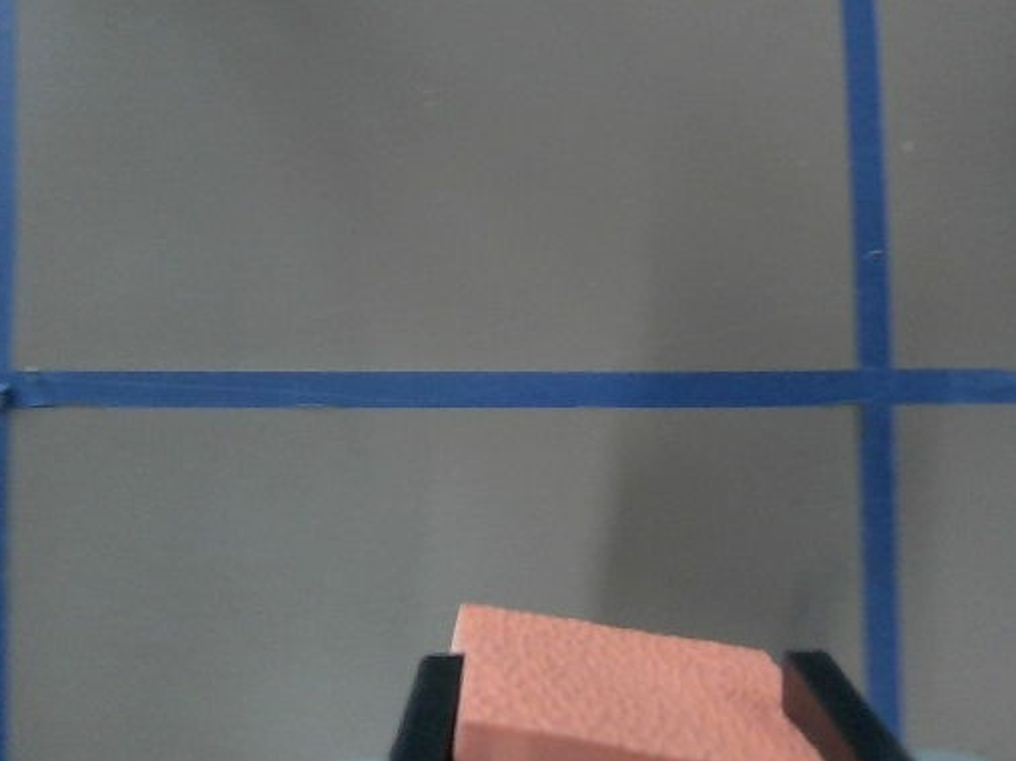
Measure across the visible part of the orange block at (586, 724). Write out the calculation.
Real size ≈ 5.2 cm
Edges: (456, 724), (792, 724)
Size in the image = 792 - 456 = 336 px
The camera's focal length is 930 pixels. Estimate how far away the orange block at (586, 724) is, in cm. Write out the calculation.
Distance from the camera = focal length * real size / size in the image = 930 * 5.2 / 336 = 14.4 cm
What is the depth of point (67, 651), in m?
0.25
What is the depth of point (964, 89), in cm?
26.3
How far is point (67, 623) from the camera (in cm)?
25.4
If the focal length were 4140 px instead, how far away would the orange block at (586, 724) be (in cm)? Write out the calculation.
Distance from the camera = focal length * real size / size in the image = 4140 * 5.2 / 336 = 64.1 cm
